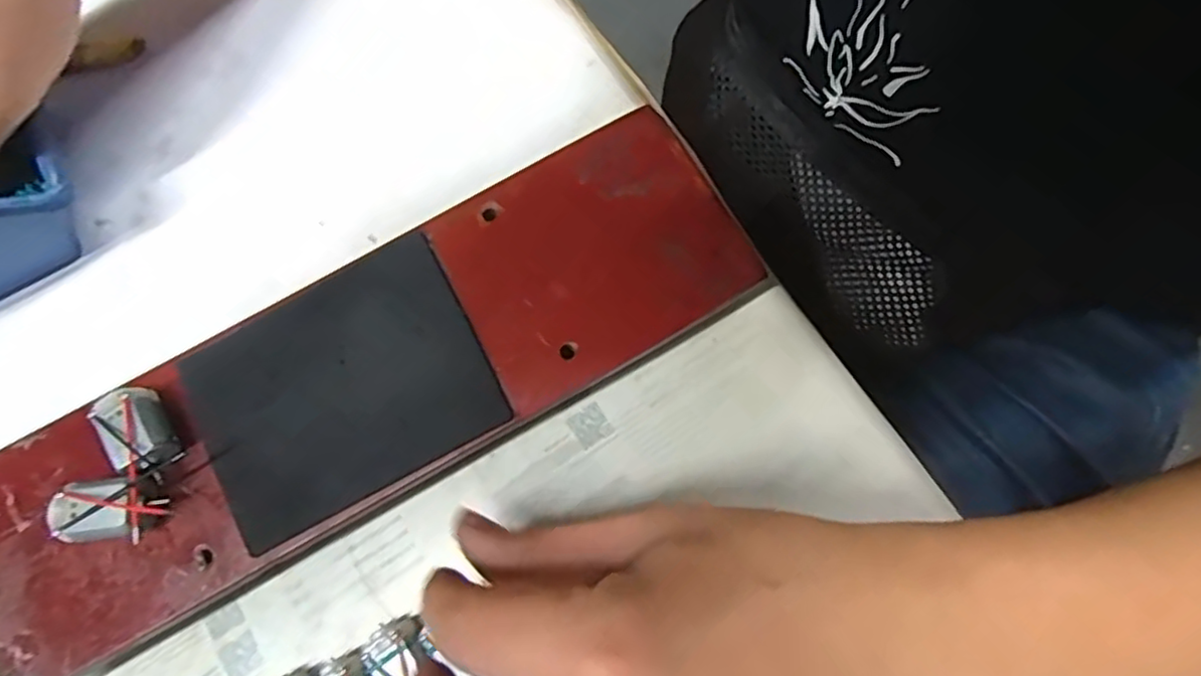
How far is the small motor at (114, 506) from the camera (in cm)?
22.0
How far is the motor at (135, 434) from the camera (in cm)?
22.6
